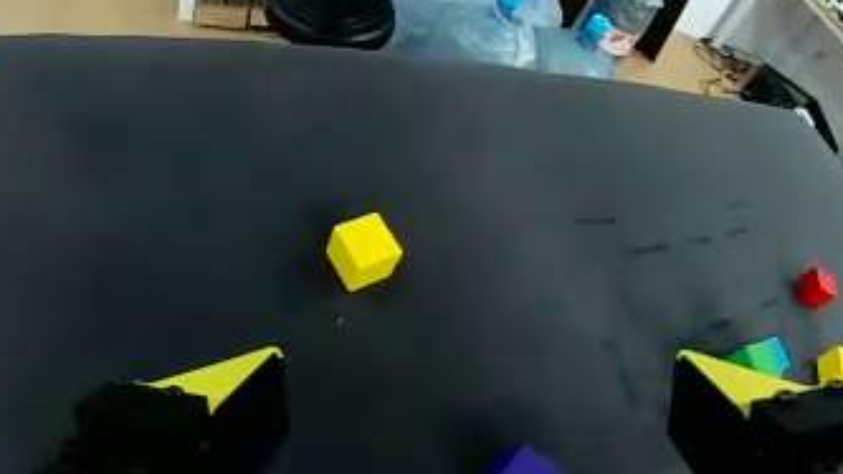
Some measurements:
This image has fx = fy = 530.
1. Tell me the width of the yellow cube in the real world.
around 4.0 cm
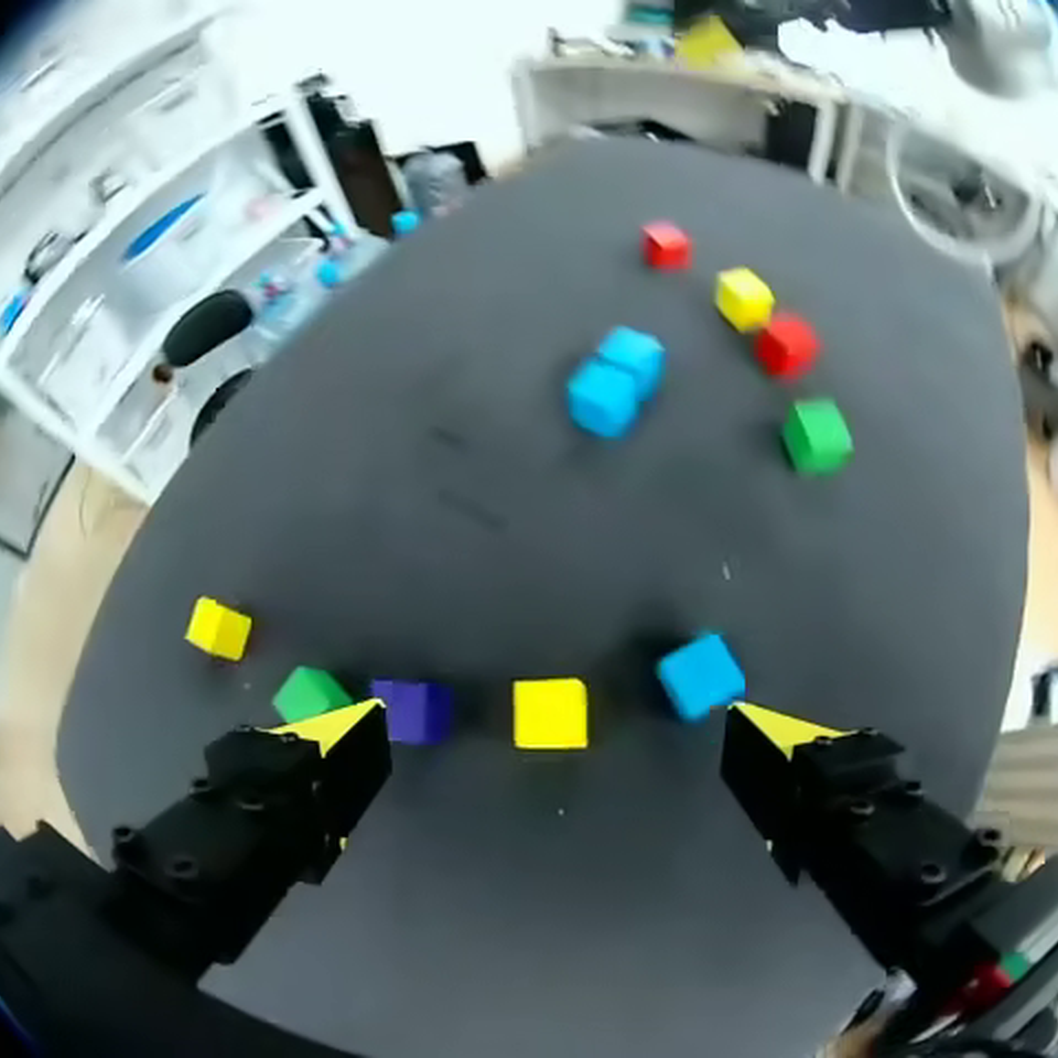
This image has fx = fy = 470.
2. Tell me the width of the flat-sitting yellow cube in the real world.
around 3.2 cm
